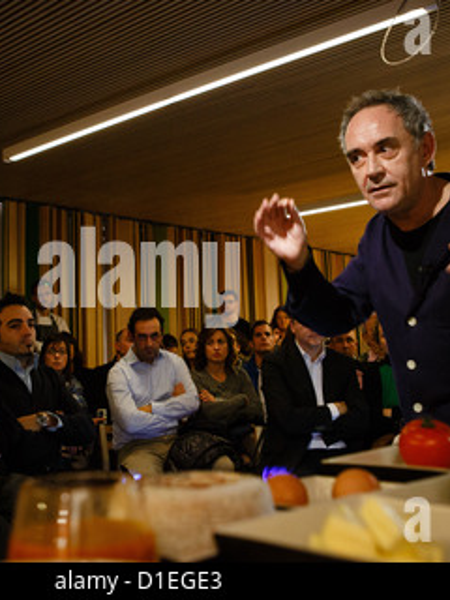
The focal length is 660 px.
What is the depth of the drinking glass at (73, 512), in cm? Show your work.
Edges: (10, 531), (154, 532)
Real size ≈ 14.1 cm
Apparent size = √((154 - 10)² + (532 - 531)²) = 144 px
Distance from the camera = focal length · real size / apparent size = 660 · 14.1 / 144 = 64.6 cm
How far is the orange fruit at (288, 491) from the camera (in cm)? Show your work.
Edges: (270, 491), (307, 491)
Real size ≈ 4.9 cm
Apparent size = 307 - 270 = 37 px
Distance from the camera = focal length · real size / apparent size = 660 · 4.9 / 37 = 87.4 cm
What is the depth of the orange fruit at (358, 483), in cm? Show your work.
Edges: (331, 492), (379, 482)
Real size ≈ 6.3 cm
Apparent size = √((379 - 331)² + (492 - 482)²) = 49 px
Distance from the camera = focal length · real size / apparent size = 660 · 6.3 / 49 = 84.9 cm
